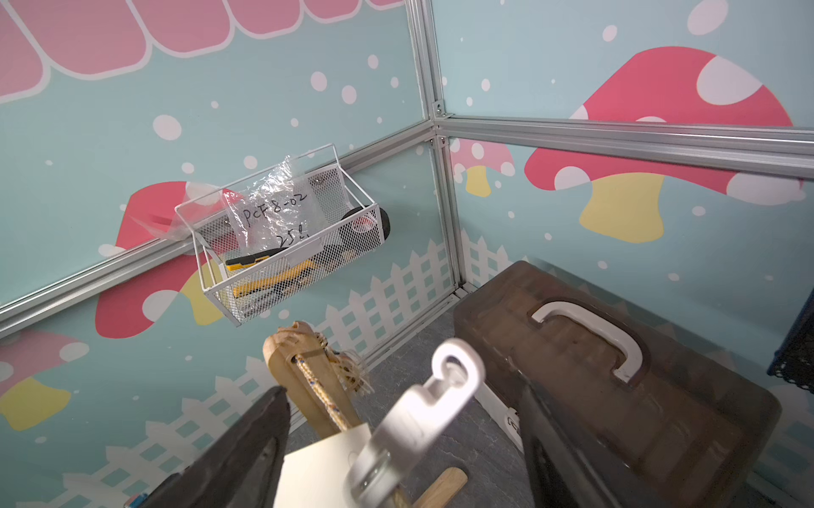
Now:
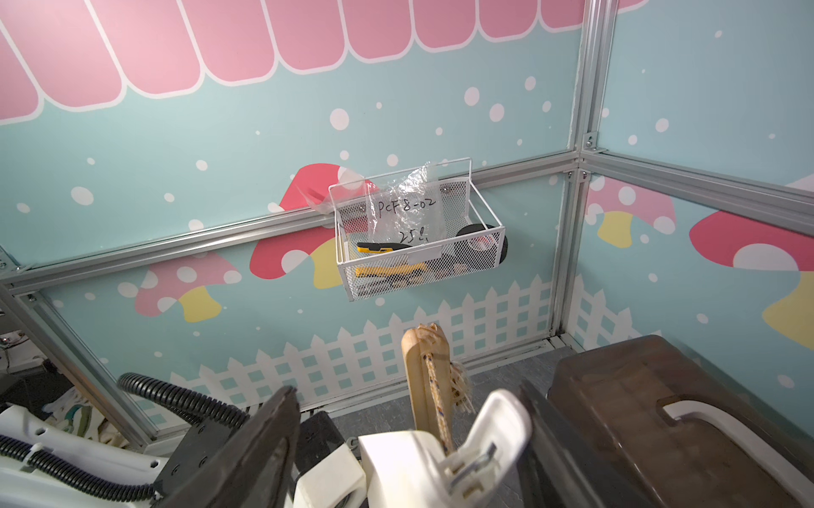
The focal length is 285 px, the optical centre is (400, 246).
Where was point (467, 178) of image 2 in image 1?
[336, 165]
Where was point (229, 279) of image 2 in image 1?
[69, 355]
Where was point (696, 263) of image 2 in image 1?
[534, 193]
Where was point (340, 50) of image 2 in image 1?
[141, 47]
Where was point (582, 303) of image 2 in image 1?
[471, 253]
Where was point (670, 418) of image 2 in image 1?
[537, 323]
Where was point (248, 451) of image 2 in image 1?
on the gripper
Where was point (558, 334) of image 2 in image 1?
[461, 285]
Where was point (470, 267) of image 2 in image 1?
[359, 251]
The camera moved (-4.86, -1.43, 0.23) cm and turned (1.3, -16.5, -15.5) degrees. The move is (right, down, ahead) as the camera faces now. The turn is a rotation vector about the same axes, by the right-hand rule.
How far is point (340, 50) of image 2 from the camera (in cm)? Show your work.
Same point in image 1: (141, 47)
Lens distortion: small, but non-square pixels can throw off triangulation
Depth by eye ≈ 42.9 cm
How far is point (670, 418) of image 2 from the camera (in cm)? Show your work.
Same point in image 1: (537, 323)
Lens distortion: small, but non-square pixels can throw off triangulation
Depth by eye ≈ 32.8 cm
